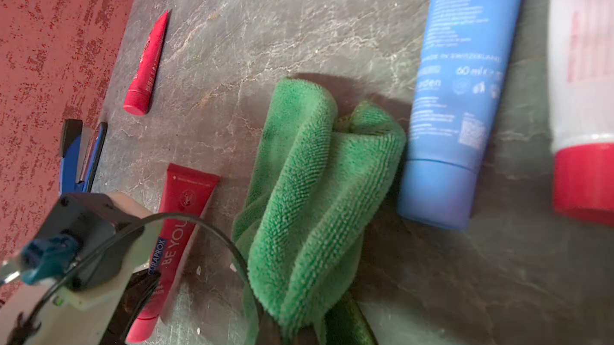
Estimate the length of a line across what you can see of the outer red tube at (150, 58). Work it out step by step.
Physical size ≈ 15.1 cm
Opposite edges: (133, 114), (164, 13)
Size in pixels = √((164 - 133)² + (114 - 13)²) = 106 px
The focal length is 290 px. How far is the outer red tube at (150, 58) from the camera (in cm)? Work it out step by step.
Distance from the camera = focal length × physical size / size in pixels = 290 × 15.1 / 106 = 41.3 cm
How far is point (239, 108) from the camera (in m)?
0.265
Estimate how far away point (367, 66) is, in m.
0.183
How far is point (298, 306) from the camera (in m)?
0.084
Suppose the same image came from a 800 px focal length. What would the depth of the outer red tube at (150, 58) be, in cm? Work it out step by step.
Distance from the camera = focal length × physical size / size in pixels = 800 × 15.1 / 106 = 114.0 cm
